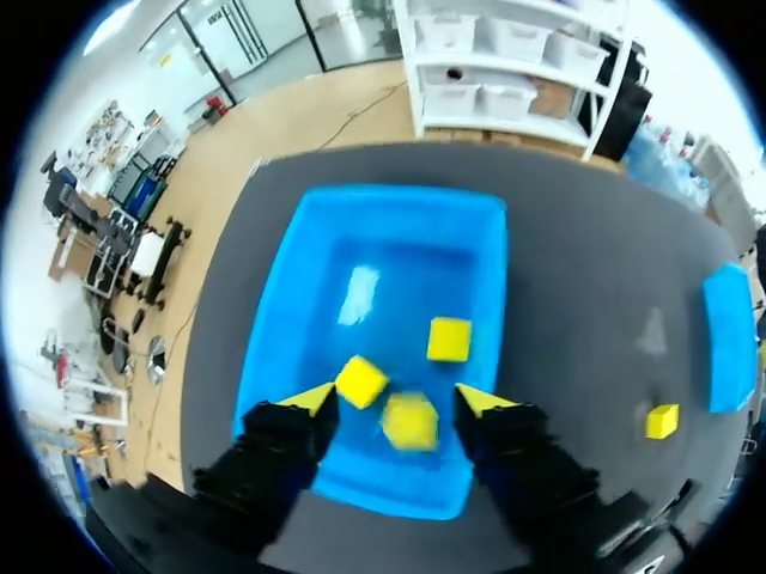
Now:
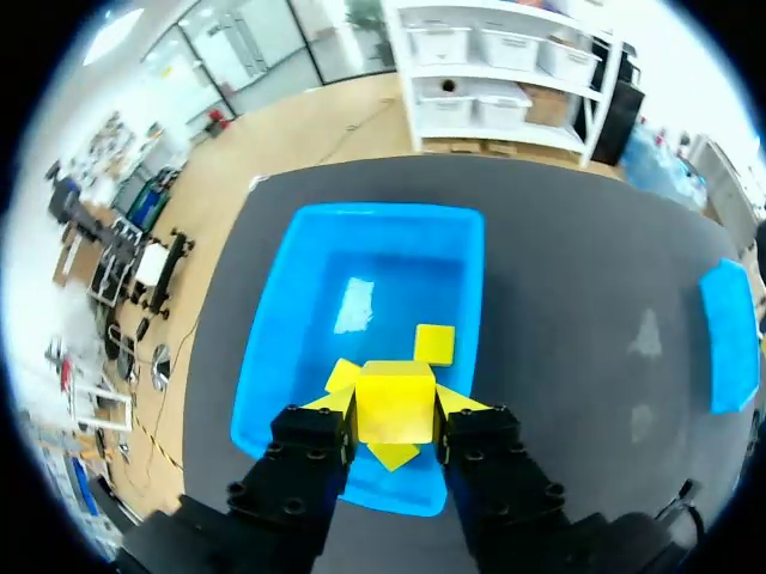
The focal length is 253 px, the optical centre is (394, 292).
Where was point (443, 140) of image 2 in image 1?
[446, 128]
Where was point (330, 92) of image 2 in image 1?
[332, 79]
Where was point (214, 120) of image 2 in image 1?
[213, 107]
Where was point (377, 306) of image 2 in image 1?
[386, 298]
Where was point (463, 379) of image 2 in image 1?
[483, 376]
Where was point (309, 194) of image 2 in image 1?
[313, 179]
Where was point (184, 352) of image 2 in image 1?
[181, 343]
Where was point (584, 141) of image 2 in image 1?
[588, 135]
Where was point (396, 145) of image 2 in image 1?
[398, 132]
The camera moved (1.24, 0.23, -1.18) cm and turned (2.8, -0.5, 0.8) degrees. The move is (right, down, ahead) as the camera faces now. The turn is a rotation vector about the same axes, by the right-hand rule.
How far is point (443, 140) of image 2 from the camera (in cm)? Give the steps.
Match in image 1: (446, 128)
Lens distortion: too large to triangulate
Depth ~ 130.1 cm
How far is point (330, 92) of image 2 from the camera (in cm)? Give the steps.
Match in image 1: (332, 79)
Lens distortion: too large to triangulate
Depth ~ 195.1 cm
